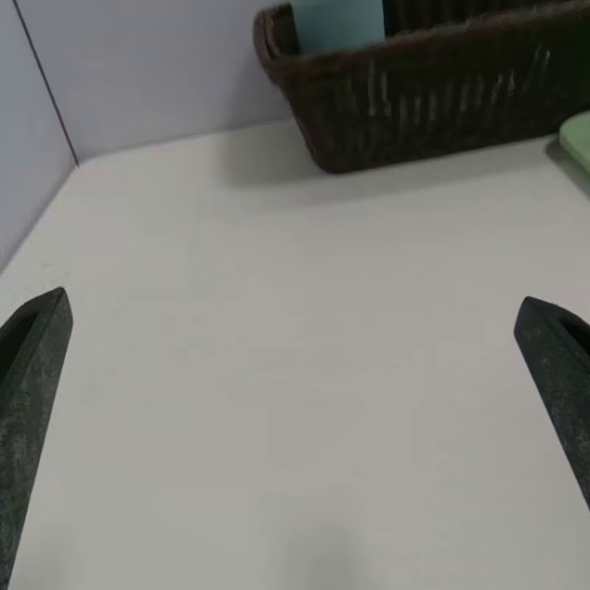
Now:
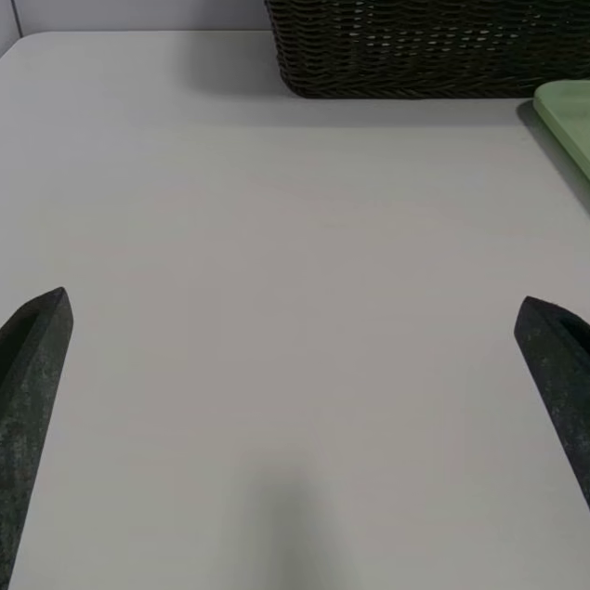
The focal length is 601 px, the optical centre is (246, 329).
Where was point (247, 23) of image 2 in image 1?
[273, 115]
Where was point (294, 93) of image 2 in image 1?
[324, 171]
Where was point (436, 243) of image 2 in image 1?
[475, 294]
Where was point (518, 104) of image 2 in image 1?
[546, 143]
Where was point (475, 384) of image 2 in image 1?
[527, 430]
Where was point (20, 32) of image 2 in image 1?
[76, 160]
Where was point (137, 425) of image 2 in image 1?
[207, 508]
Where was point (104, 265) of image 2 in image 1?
[166, 361]
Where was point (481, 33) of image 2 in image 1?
[494, 86]
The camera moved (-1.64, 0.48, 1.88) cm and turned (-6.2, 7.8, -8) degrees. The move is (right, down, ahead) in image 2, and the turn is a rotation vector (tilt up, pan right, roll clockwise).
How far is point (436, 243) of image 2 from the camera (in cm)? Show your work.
In image 1: (475, 294)
Lens distortion: small
With the camera's turn undone = (475, 294) rotated by (6.2, -7.8, 8) degrees = (394, 257)
Disparity in x = 394 − 436 = -42 px
Pixels from centre = 394 − 246 = 148 px
Depth = (focal length × move right − pixels from centre × move ahead) / disparity = (601 × (-1.64) − 148 × 1.88) / (-42) = (-985.64 − 278.24) / (-42) = -1263.88 / (-42) = 30.1 cm
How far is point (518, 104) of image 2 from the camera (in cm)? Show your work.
In image 1: (546, 143)
Lens distortion: small
With the camera's turn undone = (546, 143) rotated by (6.2, -7.8, 8) degrees = (485, 120)
Disparity in x = 485 − 518 = -33 px
Pixels from centre = 485 − 246 = 239 px
Depth = (focal length × move right − pixels from centre × move ahead) / disparity = (601 × (-1.64) − 239 × 1.88) / (-33) = (-985.64 − 449.32) / (-33) = -1434.96 / (-33) = 43.5 cm
